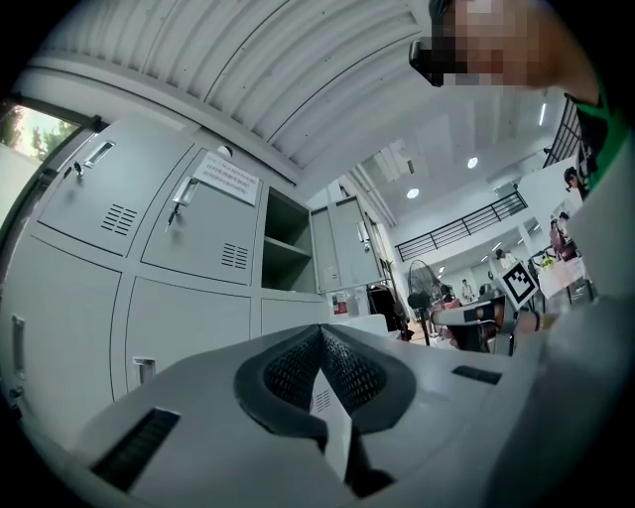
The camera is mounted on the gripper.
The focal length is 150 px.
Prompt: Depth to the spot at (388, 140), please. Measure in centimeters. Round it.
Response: 114

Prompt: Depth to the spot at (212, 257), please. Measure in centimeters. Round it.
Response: 32

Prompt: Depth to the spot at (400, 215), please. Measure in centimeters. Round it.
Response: 612

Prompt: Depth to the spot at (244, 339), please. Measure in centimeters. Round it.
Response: 30

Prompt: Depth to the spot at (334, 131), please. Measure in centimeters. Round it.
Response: 128

